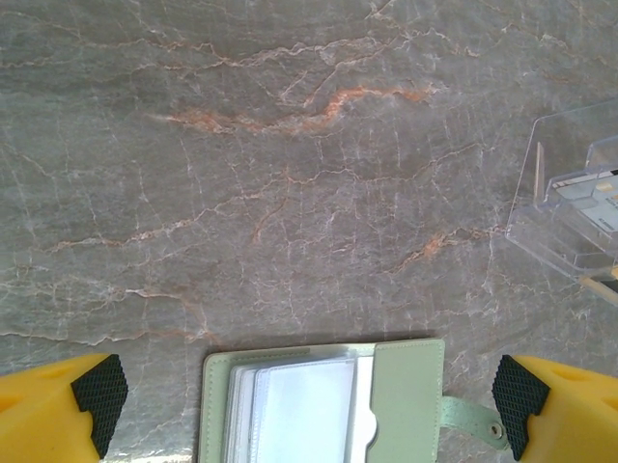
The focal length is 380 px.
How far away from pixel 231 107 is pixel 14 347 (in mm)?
138

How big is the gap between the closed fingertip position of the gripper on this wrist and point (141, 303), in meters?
0.11

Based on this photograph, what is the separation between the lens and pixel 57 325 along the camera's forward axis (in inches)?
6.10

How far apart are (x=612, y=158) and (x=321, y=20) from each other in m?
0.22

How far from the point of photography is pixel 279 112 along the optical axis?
19.9cm

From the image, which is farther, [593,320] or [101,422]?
[593,320]

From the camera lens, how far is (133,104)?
0.544 feet

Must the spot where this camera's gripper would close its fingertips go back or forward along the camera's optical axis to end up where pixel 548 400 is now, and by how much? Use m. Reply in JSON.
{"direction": "back", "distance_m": 0.019}

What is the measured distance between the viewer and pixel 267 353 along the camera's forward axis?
19.8 centimetres

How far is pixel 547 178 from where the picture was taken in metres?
0.31

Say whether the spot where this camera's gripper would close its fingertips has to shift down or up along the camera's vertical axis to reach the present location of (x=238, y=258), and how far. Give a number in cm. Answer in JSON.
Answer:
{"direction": "up", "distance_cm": 2.1}

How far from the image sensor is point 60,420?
0.235ft

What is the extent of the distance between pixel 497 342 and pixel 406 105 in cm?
19.3

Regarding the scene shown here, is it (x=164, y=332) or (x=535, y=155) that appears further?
(x=535, y=155)

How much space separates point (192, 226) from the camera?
180mm

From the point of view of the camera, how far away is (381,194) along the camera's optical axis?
23.2 centimetres

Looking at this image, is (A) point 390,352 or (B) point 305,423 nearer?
(B) point 305,423

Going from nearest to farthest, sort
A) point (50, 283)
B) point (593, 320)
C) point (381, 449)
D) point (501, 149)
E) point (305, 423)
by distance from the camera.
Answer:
point (50, 283) < point (305, 423) < point (381, 449) < point (501, 149) < point (593, 320)

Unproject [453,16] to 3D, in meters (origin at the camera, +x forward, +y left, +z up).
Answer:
(0.257, -0.102, 0.147)

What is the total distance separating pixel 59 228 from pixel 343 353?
15.5 cm

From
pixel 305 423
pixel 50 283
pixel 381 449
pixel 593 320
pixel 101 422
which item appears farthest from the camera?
pixel 593 320

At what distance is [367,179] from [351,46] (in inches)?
3.04

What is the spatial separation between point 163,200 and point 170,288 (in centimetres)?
4.1

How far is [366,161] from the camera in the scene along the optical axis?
226 mm

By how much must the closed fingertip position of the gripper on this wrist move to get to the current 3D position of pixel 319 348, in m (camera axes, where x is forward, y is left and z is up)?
(0.119, -0.007, -0.031)

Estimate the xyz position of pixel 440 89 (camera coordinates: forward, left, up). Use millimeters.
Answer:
(253, -91, 96)

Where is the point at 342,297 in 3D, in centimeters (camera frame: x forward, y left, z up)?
(22.1, -2.2, -3.8)
